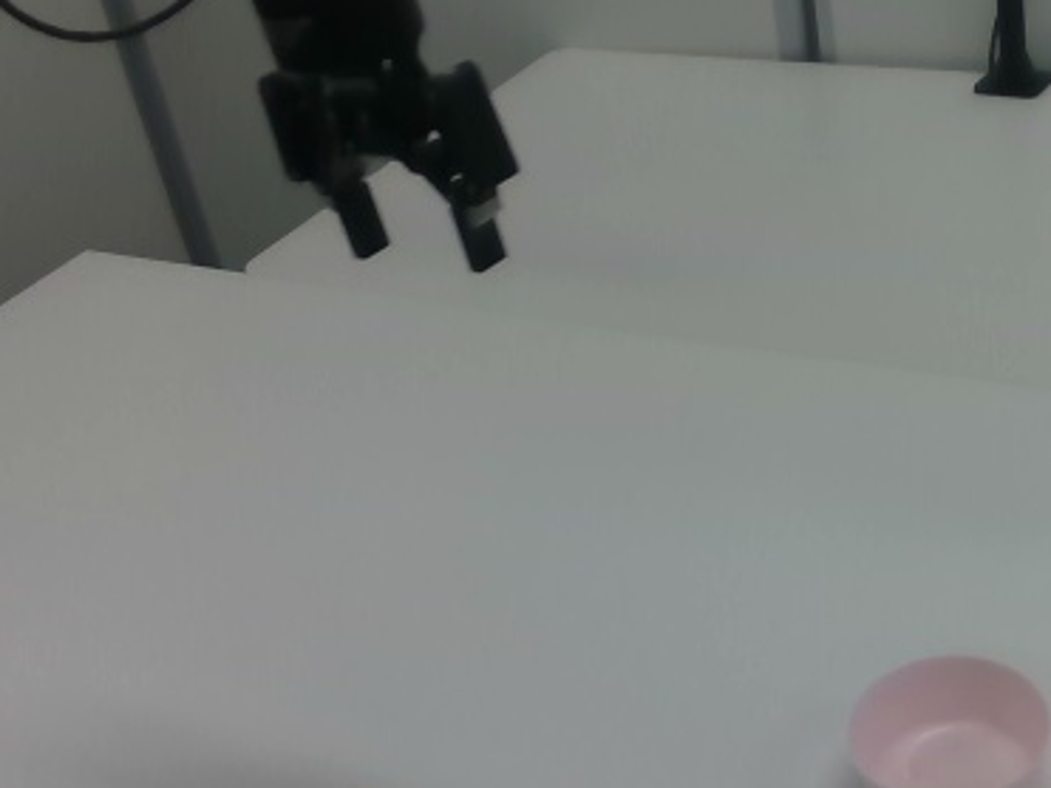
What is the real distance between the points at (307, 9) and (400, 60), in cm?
4.9
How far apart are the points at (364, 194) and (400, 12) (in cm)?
12.7
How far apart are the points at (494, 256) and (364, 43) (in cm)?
12.1
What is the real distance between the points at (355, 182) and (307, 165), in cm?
2.6
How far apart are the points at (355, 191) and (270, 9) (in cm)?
12.8
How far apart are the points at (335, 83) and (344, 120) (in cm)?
1.9
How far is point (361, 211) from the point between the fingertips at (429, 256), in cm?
5.0
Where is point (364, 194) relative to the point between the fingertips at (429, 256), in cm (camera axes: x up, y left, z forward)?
3.5, 3.8, 1.5
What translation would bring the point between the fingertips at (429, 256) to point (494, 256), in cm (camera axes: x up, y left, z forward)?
-0.4, -4.0, -3.7
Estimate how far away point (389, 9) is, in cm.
81.8
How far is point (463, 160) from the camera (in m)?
0.825
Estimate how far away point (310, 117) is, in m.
0.905
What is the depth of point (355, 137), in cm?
86.8
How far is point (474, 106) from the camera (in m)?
0.826
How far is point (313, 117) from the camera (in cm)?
90.6
